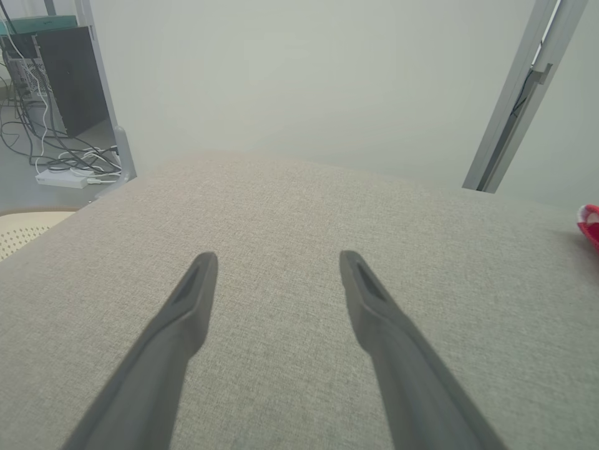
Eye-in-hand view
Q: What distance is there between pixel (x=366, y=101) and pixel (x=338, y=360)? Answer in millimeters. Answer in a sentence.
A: The distance separating pixel (x=366, y=101) and pixel (x=338, y=360) is roughly 578 mm.
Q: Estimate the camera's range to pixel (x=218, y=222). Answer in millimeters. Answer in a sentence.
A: The distance between the lens and pixel (x=218, y=222) is 298 mm.
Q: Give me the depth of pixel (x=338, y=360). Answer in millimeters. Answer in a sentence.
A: Pixel (x=338, y=360) appears at a camera distance of 183 mm.
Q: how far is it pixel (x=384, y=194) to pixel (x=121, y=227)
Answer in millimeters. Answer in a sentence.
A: Between pixel (x=384, y=194) and pixel (x=121, y=227), the distance is 289 mm.
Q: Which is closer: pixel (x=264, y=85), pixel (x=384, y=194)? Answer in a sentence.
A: Between pixel (x=264, y=85) and pixel (x=384, y=194), the one more in the foreground is pixel (x=384, y=194).
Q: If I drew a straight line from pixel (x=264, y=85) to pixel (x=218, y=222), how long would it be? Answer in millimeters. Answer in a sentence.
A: Measured point to point, pixel (x=264, y=85) and pixel (x=218, y=222) are 492 mm apart.
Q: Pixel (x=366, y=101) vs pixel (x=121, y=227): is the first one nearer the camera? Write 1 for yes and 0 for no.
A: 0
